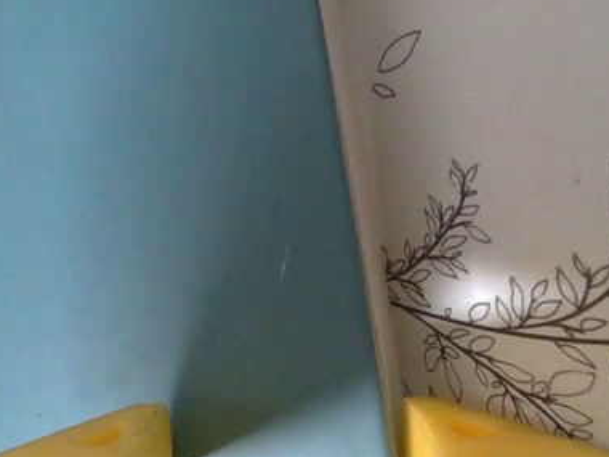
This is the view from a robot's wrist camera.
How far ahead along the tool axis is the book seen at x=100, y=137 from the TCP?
0.016 m

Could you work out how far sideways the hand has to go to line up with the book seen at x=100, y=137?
0.027 m left

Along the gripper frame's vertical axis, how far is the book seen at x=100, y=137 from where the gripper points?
0.040 m up

